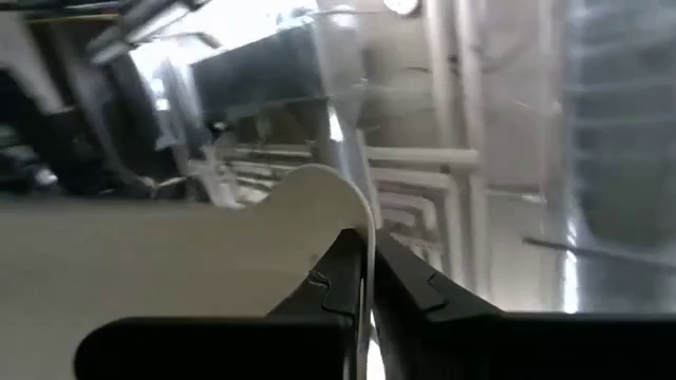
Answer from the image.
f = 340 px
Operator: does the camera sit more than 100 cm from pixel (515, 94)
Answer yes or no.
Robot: yes
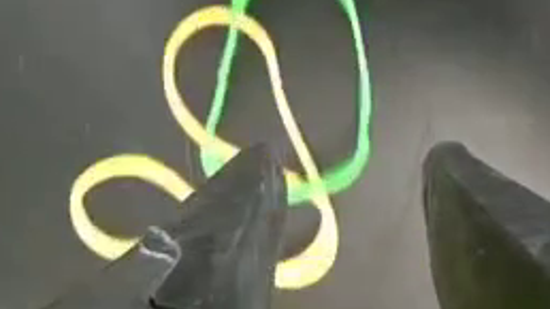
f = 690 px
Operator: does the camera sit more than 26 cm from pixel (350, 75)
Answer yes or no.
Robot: no
